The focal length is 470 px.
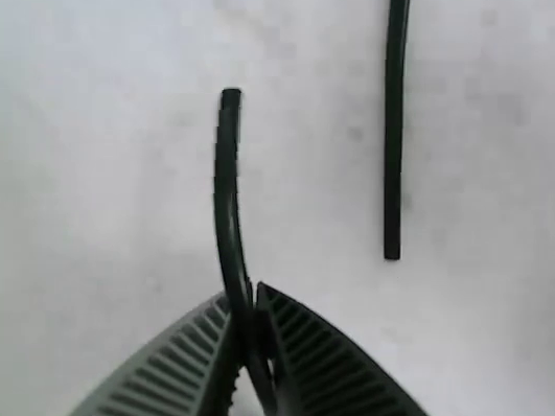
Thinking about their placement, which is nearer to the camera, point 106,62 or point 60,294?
point 106,62

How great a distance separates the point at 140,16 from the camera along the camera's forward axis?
0.460 ft

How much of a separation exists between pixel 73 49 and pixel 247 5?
0.056 meters

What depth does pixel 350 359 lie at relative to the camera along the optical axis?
0.091m

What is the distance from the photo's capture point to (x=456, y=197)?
14.5cm

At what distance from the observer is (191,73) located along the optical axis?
0.143 metres

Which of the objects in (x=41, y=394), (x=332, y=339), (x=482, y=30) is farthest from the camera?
(x=41, y=394)

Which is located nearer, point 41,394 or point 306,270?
point 306,270

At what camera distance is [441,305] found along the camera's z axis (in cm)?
15.6

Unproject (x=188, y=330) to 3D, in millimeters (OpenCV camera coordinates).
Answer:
(-19, 26, 101)

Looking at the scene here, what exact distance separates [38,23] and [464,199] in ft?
0.461

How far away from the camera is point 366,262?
155 millimetres

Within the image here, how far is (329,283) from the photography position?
159 mm

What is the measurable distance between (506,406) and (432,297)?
0.159 feet

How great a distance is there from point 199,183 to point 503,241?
9.8 centimetres

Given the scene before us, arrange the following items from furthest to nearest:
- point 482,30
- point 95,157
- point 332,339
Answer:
point 95,157 → point 482,30 → point 332,339

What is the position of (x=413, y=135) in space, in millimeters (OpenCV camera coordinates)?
(40, -22, 141)

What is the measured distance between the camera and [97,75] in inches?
5.80

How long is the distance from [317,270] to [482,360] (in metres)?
0.063

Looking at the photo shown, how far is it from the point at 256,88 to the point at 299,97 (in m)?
0.013

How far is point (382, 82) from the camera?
13.7 cm

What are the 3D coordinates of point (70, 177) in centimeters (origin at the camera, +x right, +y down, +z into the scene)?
(-6.9, -1.0, 15.9)

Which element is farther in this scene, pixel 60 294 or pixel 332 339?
pixel 60 294
